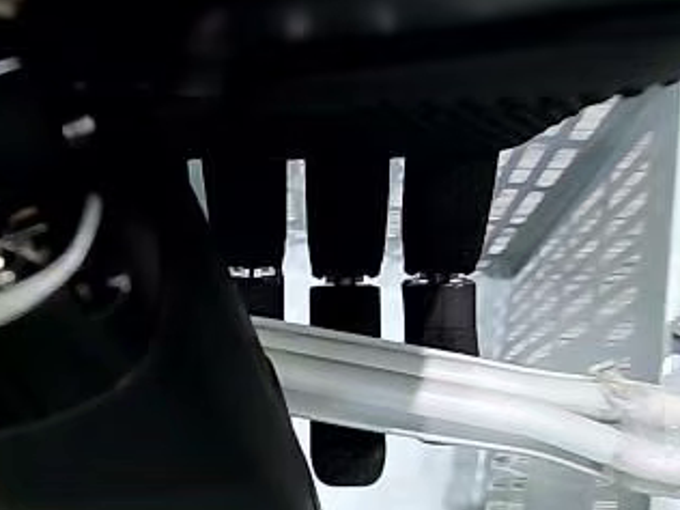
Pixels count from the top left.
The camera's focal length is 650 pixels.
How much farther from the viewer is the spot at x=653, y=248 than the spot at x=100, y=431, in millimeters? No need to be exact. Digits only.
181
What is the depth value of the spot at x=528, y=136, in millimeters? No need to be exact. Digits only.
76
Along the viewing direction, how far away is the spot at x=560, y=244, in millimeters? No need to be exact. Digits only.
341
Which is nearer to the camera, would you say: the spot at x=487, y=366 or the spot at x=209, y=369?
spot at x=209, y=369
